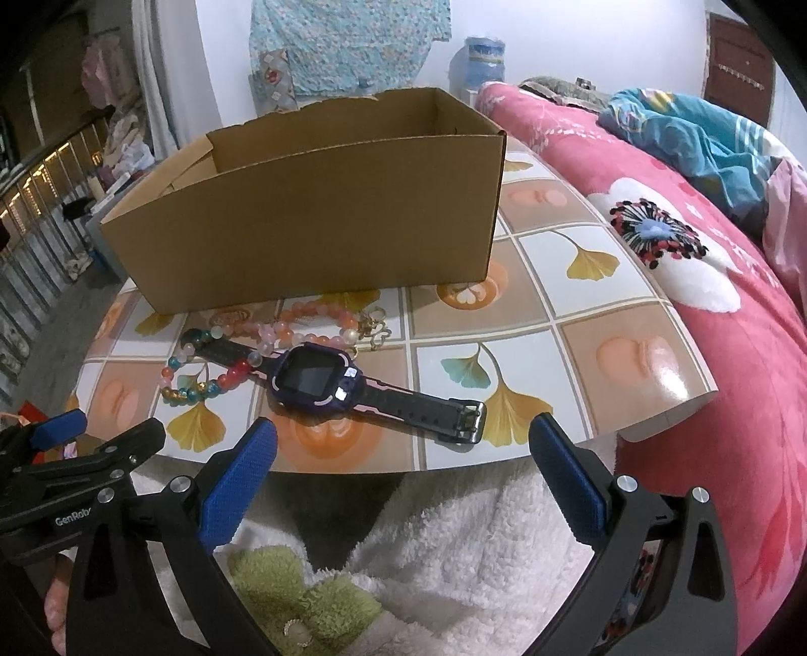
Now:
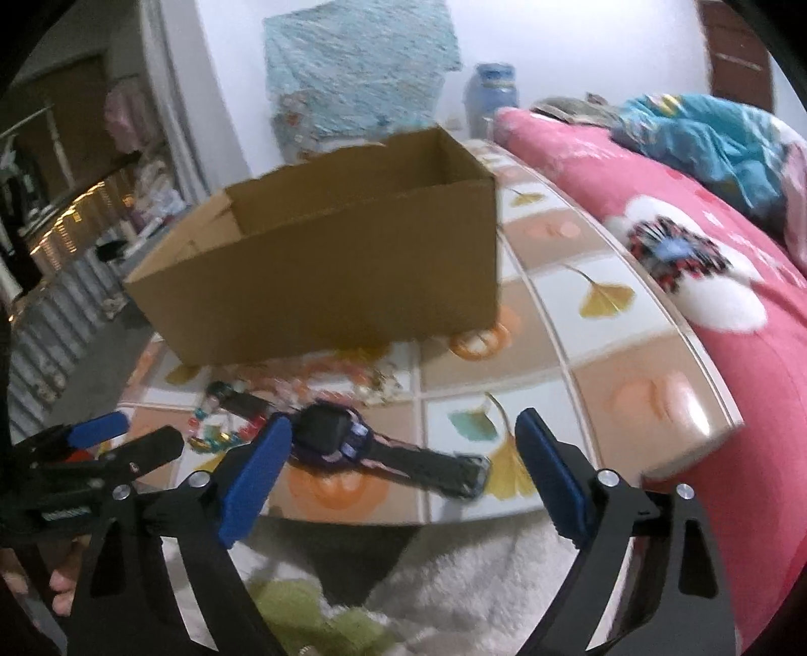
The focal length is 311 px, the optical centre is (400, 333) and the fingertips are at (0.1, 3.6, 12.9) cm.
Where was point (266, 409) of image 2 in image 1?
[247, 355]
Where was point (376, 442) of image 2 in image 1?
[368, 387]
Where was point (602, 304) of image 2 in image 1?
[589, 268]
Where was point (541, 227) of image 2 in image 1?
[529, 193]
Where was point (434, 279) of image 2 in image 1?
[432, 225]
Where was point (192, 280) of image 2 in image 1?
[169, 220]
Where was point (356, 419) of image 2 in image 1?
[348, 363]
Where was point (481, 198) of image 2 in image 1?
[491, 150]
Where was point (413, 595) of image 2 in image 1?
[399, 551]
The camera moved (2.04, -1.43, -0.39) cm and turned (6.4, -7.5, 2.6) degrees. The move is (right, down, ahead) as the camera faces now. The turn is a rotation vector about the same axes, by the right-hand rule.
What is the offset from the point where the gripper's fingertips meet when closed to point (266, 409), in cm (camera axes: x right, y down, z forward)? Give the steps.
Match in image 1: (247, 355)
Lens distortion: small
Corrected for the turn = (247, 355) rotated by (-6.4, 7.5, -2.6) degrees = (295, 394)
Parallax in x = 295 - 266 = 29 px
Pixels from centre = 295 - 400 = -105 px
Depth = (focal length * move right - pixels from centre * move ahead) / parallax = (311 * 2.04 - (-105) * (-0.39)) / 29 = (634.44 - 40.95) / 29 = 593.49 / 29 = 20.5 cm
Right of the camera: about -9.6 cm
Down from the camera: about 5.4 cm
Offset = (right, down, depth) - fingertips = (-9.6, 5.4, 20.5) - (0.1, 3.6, 12.9) = (-9.7, 1.8, 7.6) cm
If I closed now, would that point be between the fingertips? no
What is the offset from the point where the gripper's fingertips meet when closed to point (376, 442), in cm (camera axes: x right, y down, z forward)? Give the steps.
Match in image 1: (368, 387)
Lens distortion: small
Corrected for the turn = (368, 387) rotated by (-6.4, 7.5, -2.6) degrees = (412, 424)
Parallax in x = 412 - 376 = 36 px
Pixels from centre = 412 - 400 = 12 px
Depth = (focal length * move right - pixels from centre * move ahead) / parallax = (311 * 2.04 - 12 * (-0.39)) / 36 = (634.44 - (-4.68)) / 36 = 639.12 / 36 = 17.8 cm
Right of the camera: about -1.4 cm
Down from the camera: about 6.5 cm
Offset = (right, down, depth) - fingertips = (-1.4, 6.5, 17.8) - (0.1, 3.6, 12.9) = (-1.5, 2.9, 4.9) cm
If I closed now, would that point be between the fingertips? no
